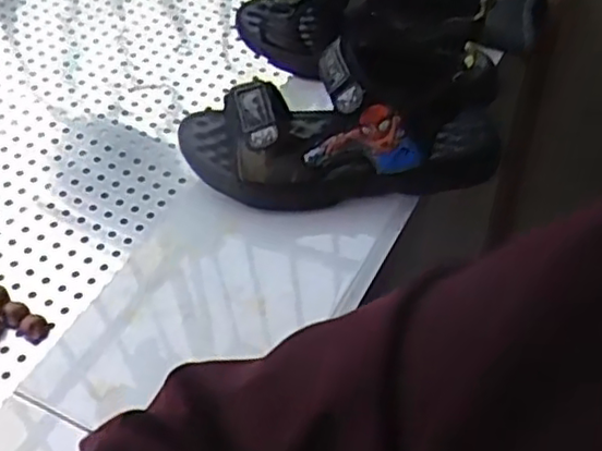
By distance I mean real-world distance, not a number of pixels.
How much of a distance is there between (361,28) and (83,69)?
41.1 cm

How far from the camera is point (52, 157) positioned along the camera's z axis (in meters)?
0.73

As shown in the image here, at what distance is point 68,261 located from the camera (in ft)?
2.13

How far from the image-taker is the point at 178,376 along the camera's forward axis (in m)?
0.27

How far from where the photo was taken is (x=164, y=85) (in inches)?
32.11

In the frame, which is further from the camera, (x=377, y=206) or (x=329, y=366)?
(x=377, y=206)

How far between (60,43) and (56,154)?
18.4 cm

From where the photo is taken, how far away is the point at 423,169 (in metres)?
0.48

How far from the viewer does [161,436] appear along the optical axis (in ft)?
0.80

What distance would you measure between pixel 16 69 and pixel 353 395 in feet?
2.33

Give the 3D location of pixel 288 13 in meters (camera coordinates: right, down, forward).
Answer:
(-0.010, -0.167, 0.579)

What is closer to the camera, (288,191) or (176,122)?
(288,191)

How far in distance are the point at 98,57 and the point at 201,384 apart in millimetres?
658

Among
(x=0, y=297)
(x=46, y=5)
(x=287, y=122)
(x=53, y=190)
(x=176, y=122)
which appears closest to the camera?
(x=287, y=122)

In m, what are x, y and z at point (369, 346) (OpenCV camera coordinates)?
(0.022, 0.039, 0.238)

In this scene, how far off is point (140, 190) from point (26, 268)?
13.3 centimetres

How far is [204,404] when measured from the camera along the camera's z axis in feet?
0.83

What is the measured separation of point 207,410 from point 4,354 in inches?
15.51

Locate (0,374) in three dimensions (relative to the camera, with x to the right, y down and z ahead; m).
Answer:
(-0.237, 0.117, 0.571)

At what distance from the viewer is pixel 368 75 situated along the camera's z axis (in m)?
0.50

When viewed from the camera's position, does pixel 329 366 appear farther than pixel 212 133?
No

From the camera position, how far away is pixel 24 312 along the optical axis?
60.7 centimetres

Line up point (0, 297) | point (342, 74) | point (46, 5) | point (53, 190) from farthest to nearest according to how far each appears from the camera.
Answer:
1. point (46, 5)
2. point (53, 190)
3. point (0, 297)
4. point (342, 74)
